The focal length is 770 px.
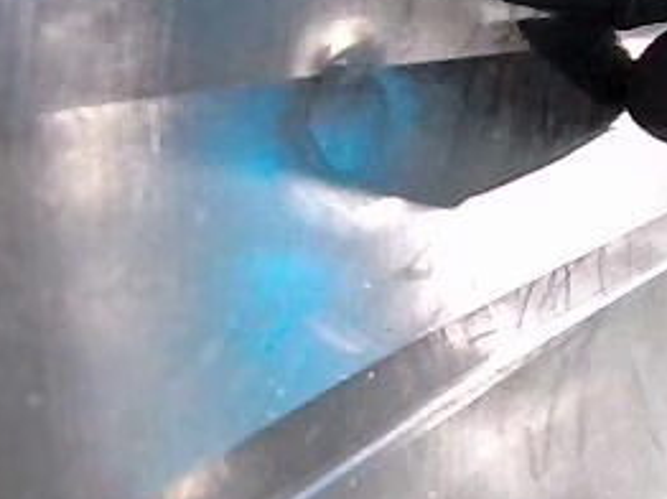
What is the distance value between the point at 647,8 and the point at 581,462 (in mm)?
62

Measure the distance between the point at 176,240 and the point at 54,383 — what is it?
0.015 metres

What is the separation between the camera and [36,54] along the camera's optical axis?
65 millimetres

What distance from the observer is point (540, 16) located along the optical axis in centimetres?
10.0

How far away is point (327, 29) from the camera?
0.081 m

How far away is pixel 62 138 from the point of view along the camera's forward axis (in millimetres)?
67

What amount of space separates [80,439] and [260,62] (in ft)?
0.124

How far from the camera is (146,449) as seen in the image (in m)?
0.070

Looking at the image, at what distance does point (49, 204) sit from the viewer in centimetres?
6.6

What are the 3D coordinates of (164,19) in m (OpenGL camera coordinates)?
(-0.016, 0.022, -0.071)

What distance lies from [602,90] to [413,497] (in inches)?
2.52

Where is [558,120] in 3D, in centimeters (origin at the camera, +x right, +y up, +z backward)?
(3.2, 1.8, -10.4)

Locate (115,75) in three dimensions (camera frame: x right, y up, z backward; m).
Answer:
(-0.019, 0.016, -0.069)

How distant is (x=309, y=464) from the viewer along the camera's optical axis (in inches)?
3.07

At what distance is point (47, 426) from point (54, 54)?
0.030 metres

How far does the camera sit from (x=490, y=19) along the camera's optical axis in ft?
0.313

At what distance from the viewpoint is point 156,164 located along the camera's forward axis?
7.1cm
